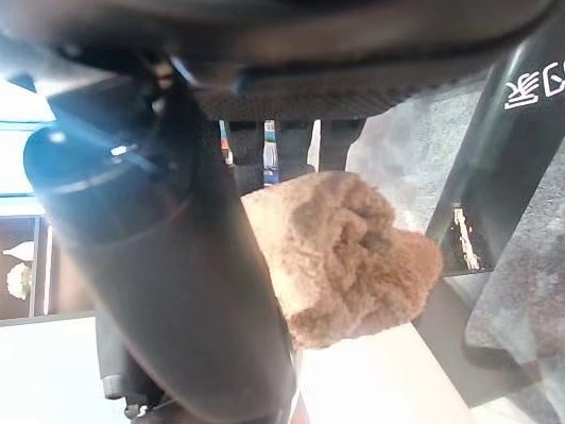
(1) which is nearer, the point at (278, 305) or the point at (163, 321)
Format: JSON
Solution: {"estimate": "point at (163, 321)"}
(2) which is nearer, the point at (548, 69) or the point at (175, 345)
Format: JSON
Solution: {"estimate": "point at (175, 345)"}
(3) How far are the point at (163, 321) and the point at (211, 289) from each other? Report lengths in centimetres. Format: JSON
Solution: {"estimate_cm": 1.2}
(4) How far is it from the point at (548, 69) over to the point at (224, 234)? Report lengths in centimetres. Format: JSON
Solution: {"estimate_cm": 31.9}
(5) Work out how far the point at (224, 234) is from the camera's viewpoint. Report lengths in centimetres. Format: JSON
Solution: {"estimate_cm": 6.5}
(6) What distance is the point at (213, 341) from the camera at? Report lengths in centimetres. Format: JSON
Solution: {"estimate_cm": 7.1}
